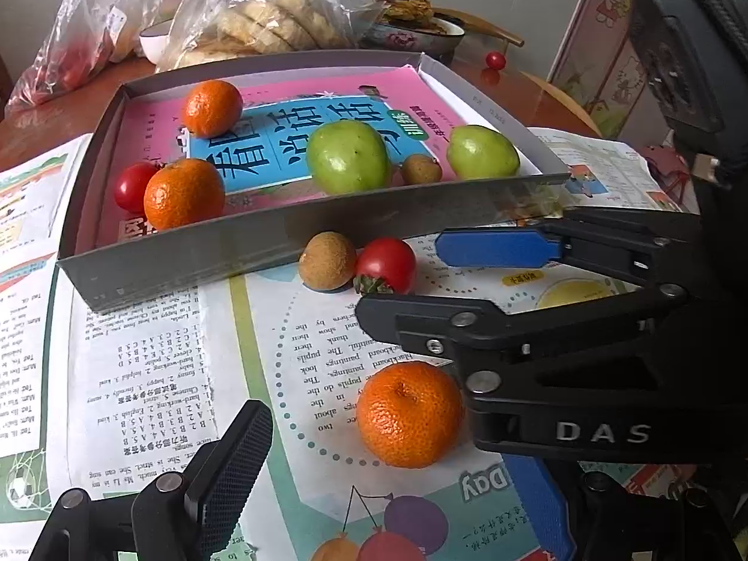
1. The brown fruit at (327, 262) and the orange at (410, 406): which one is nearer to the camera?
the orange
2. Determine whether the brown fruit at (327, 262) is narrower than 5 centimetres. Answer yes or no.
yes
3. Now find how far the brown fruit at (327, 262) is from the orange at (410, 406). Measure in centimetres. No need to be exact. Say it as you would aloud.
seven centimetres
